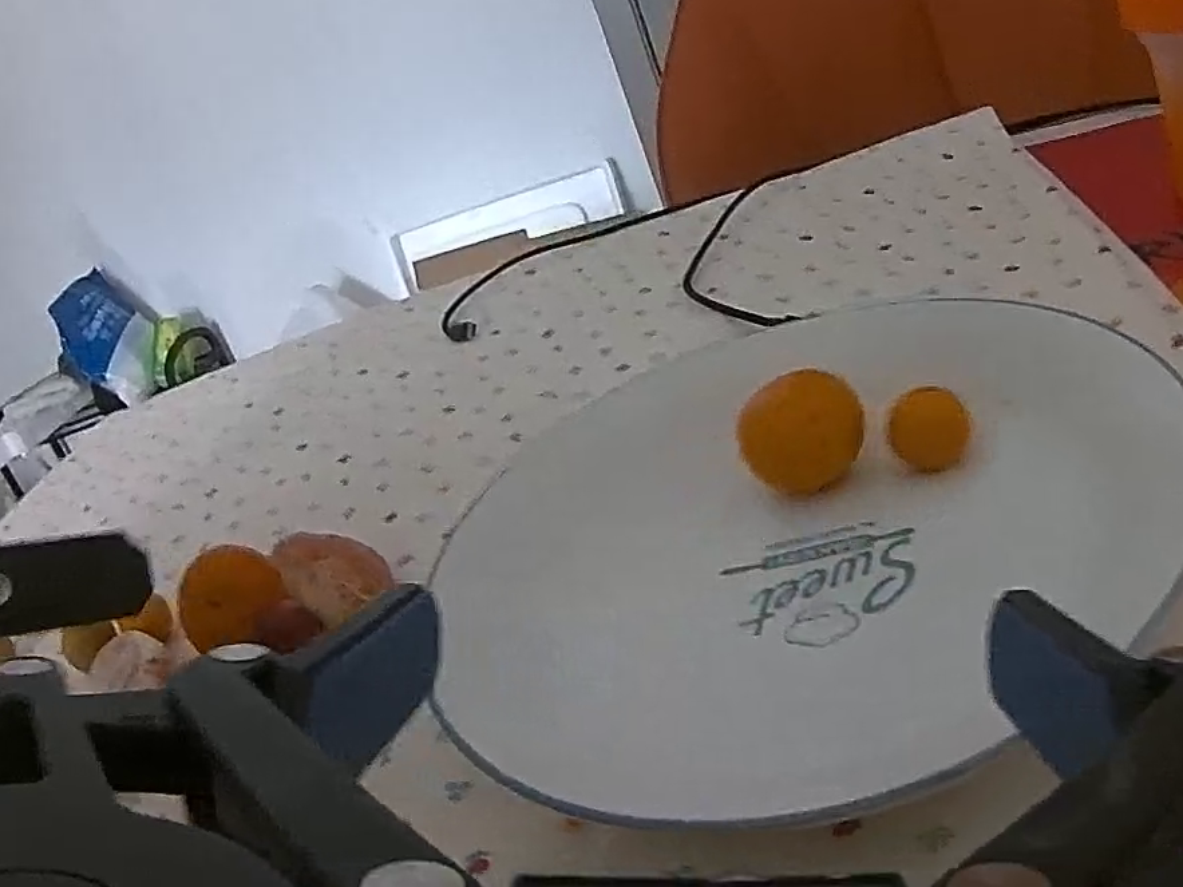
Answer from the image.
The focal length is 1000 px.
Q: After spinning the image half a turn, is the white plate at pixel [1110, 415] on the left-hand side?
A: yes
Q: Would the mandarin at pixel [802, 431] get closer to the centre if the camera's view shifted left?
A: no
